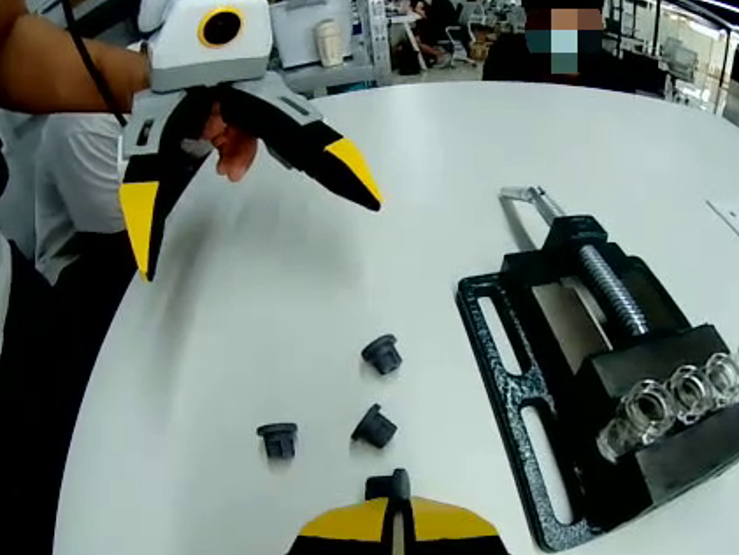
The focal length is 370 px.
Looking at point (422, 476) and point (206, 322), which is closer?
point (422, 476)

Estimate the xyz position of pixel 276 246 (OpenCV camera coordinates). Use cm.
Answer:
(-7.0, -2.4, 27.2)

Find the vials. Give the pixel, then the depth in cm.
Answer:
(680,392), 9.0 cm

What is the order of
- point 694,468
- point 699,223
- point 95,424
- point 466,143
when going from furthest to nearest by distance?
point 466,143 > point 699,223 > point 95,424 > point 694,468

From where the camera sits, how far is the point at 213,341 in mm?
209

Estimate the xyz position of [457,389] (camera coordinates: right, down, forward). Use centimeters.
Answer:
(4.1, 5.2, 16.5)

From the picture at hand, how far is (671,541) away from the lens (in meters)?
0.086

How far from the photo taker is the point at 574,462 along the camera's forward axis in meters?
0.122

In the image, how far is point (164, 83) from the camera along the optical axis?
0.579ft

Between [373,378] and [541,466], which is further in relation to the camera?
[373,378]

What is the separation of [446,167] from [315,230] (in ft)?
0.463

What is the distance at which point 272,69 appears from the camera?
1.204m

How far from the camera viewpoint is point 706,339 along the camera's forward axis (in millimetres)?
112

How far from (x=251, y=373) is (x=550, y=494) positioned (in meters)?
0.158

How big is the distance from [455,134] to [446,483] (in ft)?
1.206

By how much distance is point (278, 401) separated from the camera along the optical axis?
0.173 metres

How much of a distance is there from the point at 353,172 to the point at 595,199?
0.702ft

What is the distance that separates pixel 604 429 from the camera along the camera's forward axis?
4.18 inches
